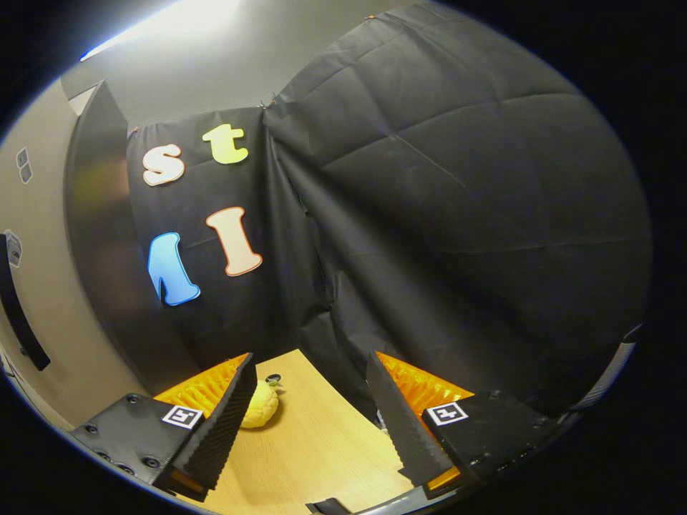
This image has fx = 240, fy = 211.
Check: the surface at (401, 164) nearer than 700 mm to camera? Answer yes or no.
yes
How distant is the surface at (373, 341) from the surface at (265, 270)? Report lengths in millimetres.
560 mm
Estimate the distance from the camera to the surface at (427, 364). Report lengths in millimetres.
613 mm
Is the surface at (265, 270) set back farther from the camera than the surface at (373, 341)? Answer yes or no.
yes
Which is farther out, the surface at (150, 179) or the surface at (466, 382)?
the surface at (150, 179)
is the surface at (437, 310) further away than 930 mm from cam
Answer yes or no.
no
What is the direct line distance between the surface at (437, 310) and the surface at (150, 179)? Report lengths in millimetres.
1188 mm
how far between the surface at (466, 382) and the surface at (401, 164)
Report lengths in millimetres.
714 mm
